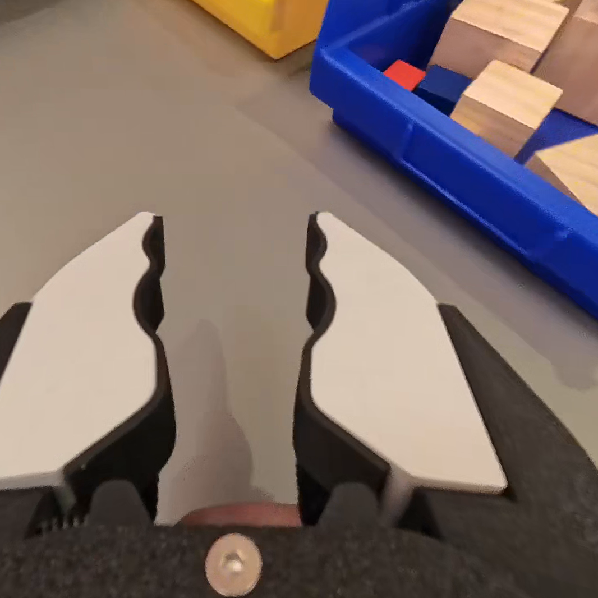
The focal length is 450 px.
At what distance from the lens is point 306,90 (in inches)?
10.96

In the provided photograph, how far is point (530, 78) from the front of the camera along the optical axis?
24.6 cm

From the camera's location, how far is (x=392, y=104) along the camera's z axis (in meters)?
0.21

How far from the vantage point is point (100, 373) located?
0.07 metres

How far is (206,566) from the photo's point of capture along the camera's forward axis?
52mm

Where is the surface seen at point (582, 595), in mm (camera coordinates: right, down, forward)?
(31, 32, 60)

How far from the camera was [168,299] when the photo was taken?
0.667 ft

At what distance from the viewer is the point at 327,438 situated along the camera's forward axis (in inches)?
2.88

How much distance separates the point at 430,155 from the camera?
0.21 metres

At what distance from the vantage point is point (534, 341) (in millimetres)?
225
